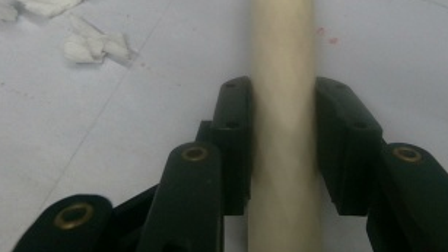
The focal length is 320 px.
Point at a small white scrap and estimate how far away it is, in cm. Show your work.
Location: (88, 45)
Opposite edges: (67, 38), (124, 38)
Size in pixels = 124 - 67 = 57 px
Actual size ≈ 2.2 cm
Depth = focal length · actual size / size in pixels = 320 · 2.2 / 57 = 12.4 cm
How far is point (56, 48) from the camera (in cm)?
12.3
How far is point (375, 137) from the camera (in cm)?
7.2
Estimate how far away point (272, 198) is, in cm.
8.1
